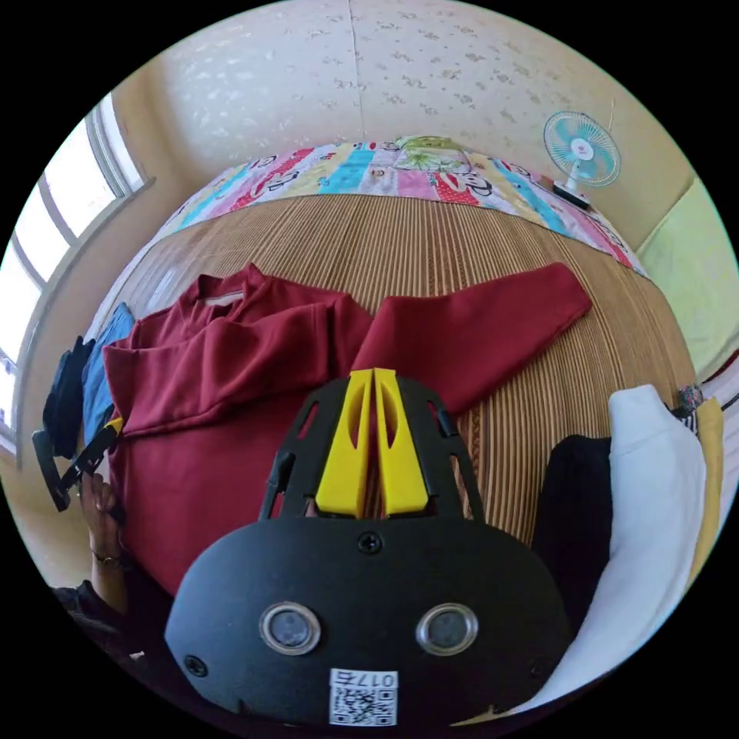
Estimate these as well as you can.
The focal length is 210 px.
Looking at the point at (x=353, y=324) and the point at (x=318, y=249), the one further back is the point at (x=318, y=249).
In camera coordinates, the point at (x=426, y=371) has a depth of 9.3 inches.
The camera's distance to the point at (x=196, y=289) comes out to 12.7 inches.
Seen from the camera, of the point at (x=515, y=439) and the point at (x=380, y=239) the further one is the point at (x=380, y=239).
